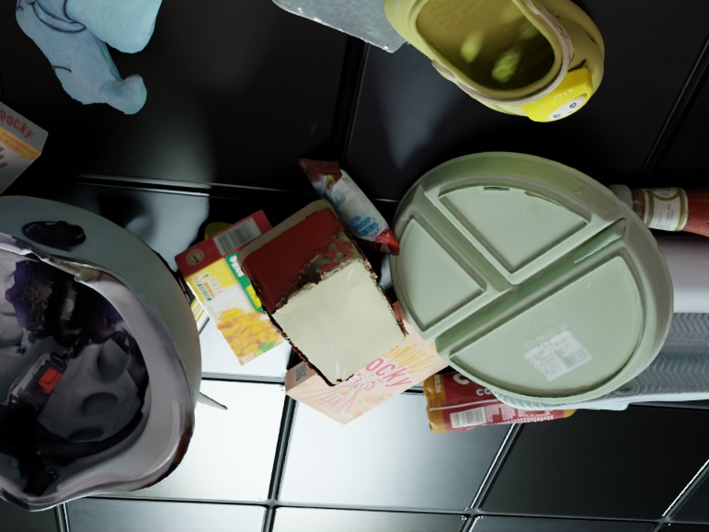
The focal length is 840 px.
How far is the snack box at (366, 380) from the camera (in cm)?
81.1
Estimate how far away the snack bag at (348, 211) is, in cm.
66.1
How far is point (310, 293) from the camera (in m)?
0.63
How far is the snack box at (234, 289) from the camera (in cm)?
69.4
